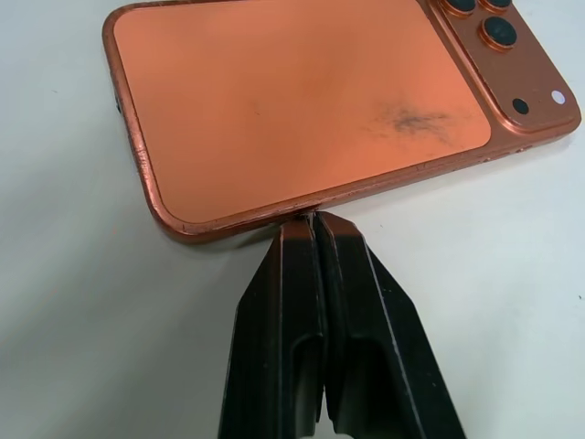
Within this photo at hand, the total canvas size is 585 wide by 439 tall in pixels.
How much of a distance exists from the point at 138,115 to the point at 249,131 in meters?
0.029

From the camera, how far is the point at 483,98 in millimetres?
120

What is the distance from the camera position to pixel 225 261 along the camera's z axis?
96 millimetres

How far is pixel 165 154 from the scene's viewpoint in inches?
3.62

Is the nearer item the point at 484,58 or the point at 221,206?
the point at 221,206

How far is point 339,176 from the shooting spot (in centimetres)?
9.9

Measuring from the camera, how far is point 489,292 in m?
0.113

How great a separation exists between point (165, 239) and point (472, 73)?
0.114 metres

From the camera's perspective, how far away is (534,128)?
120mm

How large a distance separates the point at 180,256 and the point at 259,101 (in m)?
0.048

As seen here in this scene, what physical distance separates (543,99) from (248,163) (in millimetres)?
109

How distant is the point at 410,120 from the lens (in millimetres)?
111

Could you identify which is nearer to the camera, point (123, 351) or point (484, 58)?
point (123, 351)

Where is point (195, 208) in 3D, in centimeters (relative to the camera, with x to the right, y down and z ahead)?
(-2.3, -0.2, 8.9)

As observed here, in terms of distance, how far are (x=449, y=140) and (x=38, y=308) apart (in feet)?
0.405

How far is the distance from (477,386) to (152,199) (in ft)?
0.338

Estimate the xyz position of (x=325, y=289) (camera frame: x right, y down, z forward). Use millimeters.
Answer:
(7, 13, 66)

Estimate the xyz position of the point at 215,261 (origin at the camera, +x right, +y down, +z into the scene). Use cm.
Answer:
(-2.0, 1.2, 9.7)

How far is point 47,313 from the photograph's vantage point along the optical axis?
9.0cm

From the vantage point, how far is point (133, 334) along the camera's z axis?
9.0 centimetres
